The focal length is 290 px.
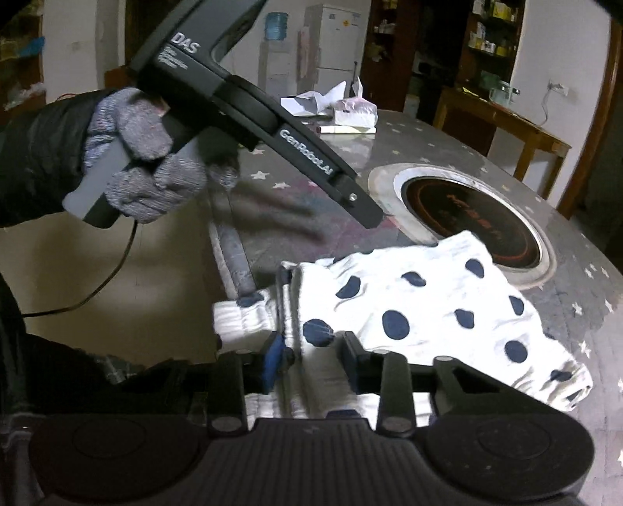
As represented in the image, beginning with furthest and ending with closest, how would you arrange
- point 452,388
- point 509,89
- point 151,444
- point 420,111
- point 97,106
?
point 420,111
point 509,89
point 97,106
point 452,388
point 151,444

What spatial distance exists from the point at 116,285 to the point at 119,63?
9.907 ft

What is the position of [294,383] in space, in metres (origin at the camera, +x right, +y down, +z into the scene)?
(-0.008, 0.053, 0.129)

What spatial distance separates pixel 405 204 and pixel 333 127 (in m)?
0.280

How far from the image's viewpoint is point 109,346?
0.921 meters

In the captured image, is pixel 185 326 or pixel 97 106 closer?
pixel 97 106

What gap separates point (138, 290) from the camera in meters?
1.140

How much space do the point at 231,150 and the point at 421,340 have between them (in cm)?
16.9

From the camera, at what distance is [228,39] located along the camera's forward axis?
12.3cm

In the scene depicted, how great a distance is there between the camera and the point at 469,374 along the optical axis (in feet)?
0.245

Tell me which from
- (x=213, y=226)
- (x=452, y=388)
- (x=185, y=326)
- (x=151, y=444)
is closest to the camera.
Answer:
(x=151, y=444)

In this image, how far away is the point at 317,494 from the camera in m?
0.038

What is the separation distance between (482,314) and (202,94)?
0.773ft

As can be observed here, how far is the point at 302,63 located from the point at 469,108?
2410 millimetres

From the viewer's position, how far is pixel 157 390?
0.070m

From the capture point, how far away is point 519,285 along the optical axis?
27.3cm

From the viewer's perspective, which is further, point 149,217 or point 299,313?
point 149,217

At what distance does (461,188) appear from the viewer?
445 mm

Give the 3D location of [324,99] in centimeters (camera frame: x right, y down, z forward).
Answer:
(3.0, -39.6, 58.7)

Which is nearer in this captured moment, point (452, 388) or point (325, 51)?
point (452, 388)

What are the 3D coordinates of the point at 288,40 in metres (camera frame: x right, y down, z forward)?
(-0.286, -2.816, 2.713)

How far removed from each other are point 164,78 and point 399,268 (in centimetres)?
20.1

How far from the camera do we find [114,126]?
12.8 centimetres
